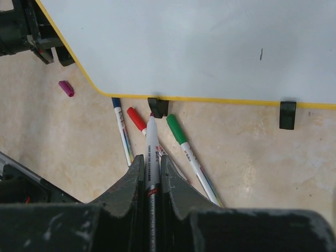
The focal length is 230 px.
Prompt: Of point (123, 218) and point (220, 50), which has the smaller depth?
Response: Point (123, 218).

Prompt: Please give distance of point (159, 23) from point (214, 166). Give it in mm.
Response: 172 millimeters.

Prompt: Give an estimate of the distance between point (123, 218) and point (220, 50). Give it in mm.
Response: 198 millimeters.

Prompt: Please report the distance between the lens and point (214, 166). Give it in mm.
Response: 278 millimeters.

Prompt: How far is point (160, 159) from me, looking through this camera? Give it in mm.
Response: 124 millimeters.

Prompt: What distance is there between point (222, 206) and point (160, 159)? Give it in mm.
Response: 180 millimeters.

Prompt: How far away from the viewer does point (222, 206) sit? Give it in mm.
Response: 271 millimeters.

